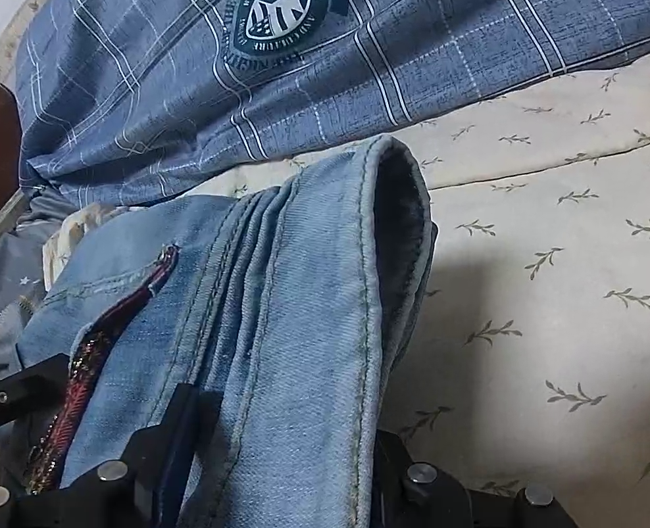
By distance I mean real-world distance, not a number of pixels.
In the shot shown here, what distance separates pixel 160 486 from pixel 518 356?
0.153 metres

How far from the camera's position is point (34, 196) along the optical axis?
57.6 centimetres

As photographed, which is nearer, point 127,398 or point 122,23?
point 127,398

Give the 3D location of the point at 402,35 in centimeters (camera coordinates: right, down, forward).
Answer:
(7.7, -20.7, 32.2)

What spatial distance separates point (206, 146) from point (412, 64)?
24.9 cm

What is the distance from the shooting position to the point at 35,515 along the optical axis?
0.053 metres

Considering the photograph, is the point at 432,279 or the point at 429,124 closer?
the point at 432,279

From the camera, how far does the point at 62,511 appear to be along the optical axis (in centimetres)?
5.4

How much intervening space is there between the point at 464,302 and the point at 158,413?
0.504ft

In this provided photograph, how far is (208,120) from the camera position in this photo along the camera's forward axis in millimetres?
426

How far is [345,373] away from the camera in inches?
3.58

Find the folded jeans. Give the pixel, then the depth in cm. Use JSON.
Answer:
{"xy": [286, 350], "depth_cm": 10.2}

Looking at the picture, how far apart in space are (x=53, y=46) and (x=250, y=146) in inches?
15.23

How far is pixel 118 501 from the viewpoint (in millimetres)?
62

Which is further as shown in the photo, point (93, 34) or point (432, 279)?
point (93, 34)

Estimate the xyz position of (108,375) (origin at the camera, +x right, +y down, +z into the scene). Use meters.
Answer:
(-0.077, 0.040, 0.127)

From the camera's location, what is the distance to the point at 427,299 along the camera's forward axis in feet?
0.696

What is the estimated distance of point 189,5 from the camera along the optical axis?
1.273ft

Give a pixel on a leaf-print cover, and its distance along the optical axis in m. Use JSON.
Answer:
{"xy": [582, 284], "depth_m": 0.169}
